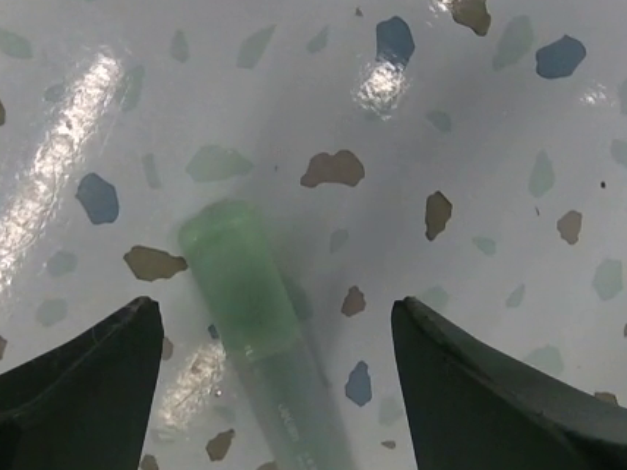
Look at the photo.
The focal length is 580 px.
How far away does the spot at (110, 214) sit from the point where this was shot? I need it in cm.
17.3 centimetres, roughly.
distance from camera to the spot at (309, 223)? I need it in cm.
About 18.1 centimetres from the camera.
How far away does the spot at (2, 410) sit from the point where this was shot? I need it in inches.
Maybe 2.9 inches.
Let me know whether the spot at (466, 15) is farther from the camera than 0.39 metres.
no
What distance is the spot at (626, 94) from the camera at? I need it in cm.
That's 18.4 centimetres.
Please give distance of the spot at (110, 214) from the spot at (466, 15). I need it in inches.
4.8 inches or so.
